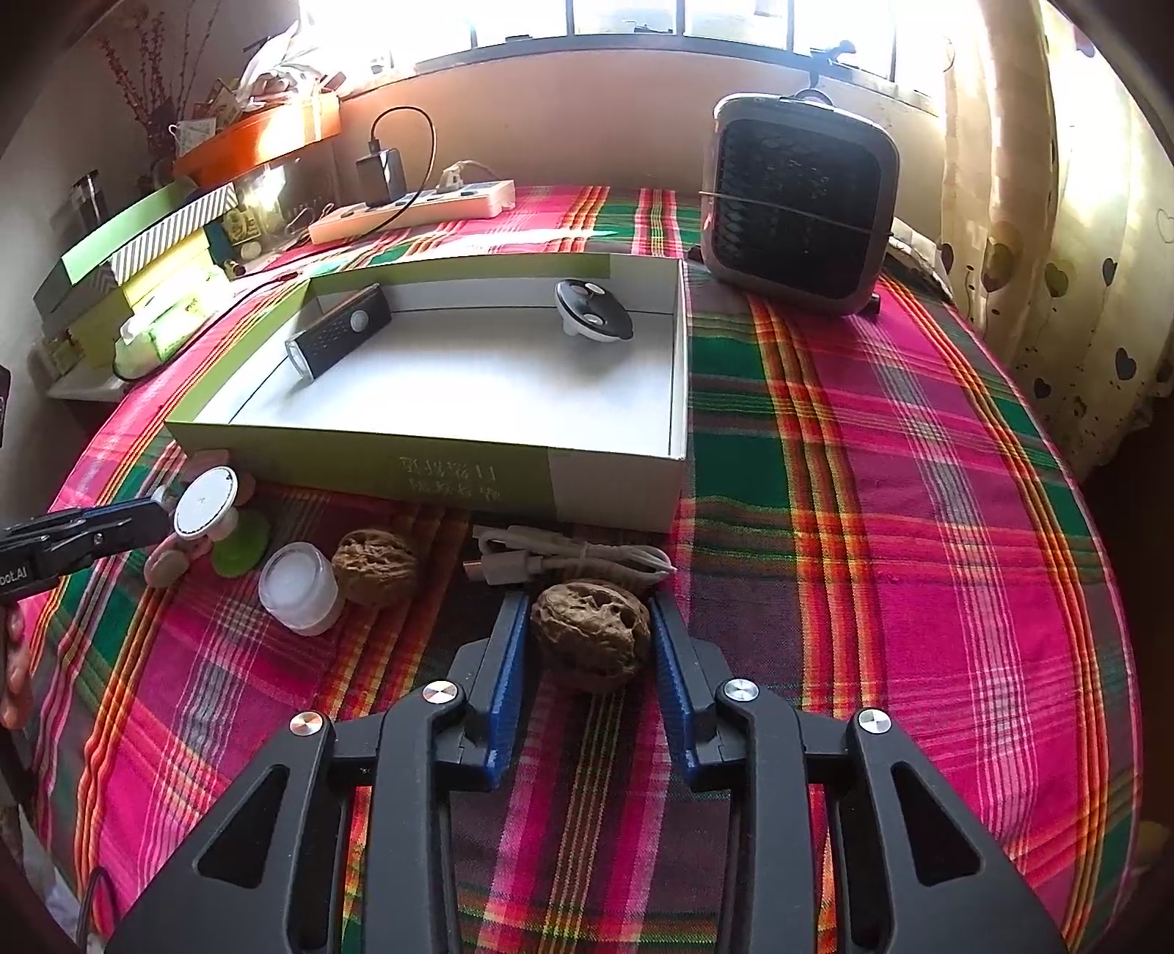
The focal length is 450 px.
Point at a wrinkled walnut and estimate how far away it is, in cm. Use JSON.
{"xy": [588, 624], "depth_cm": 10.2}
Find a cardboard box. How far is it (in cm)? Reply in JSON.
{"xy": [470, 402], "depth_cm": 19.2}
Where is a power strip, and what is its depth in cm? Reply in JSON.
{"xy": [483, 200], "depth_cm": 37.5}
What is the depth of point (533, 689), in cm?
11.7
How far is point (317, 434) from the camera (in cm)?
13.6
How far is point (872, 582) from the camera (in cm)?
13.0
